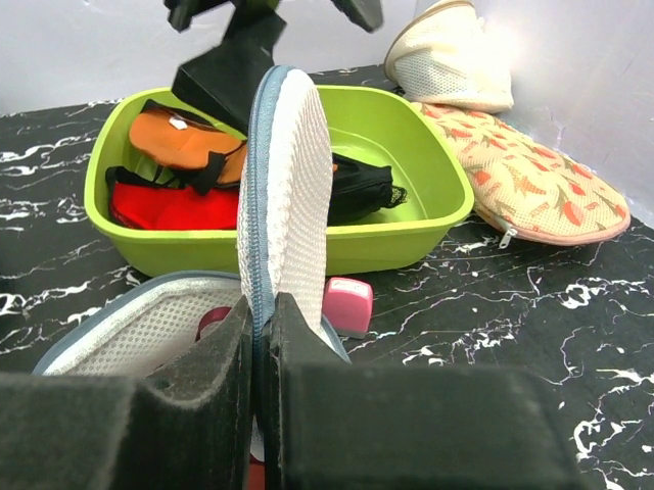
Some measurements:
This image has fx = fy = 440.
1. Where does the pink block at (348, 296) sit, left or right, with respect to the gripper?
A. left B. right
B.
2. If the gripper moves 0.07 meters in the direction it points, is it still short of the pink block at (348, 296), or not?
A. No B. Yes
B.
